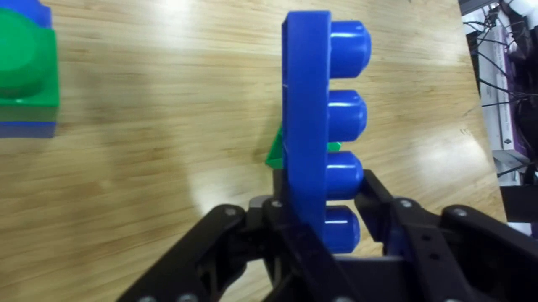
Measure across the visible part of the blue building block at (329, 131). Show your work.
Actual span ≈ 3.8 cm
Opposite edges: (283, 131), (362, 131)
Apparent span = 362 - 283 = 79 px
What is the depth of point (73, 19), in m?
0.195
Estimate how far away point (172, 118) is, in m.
0.224
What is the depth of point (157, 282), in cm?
8.4
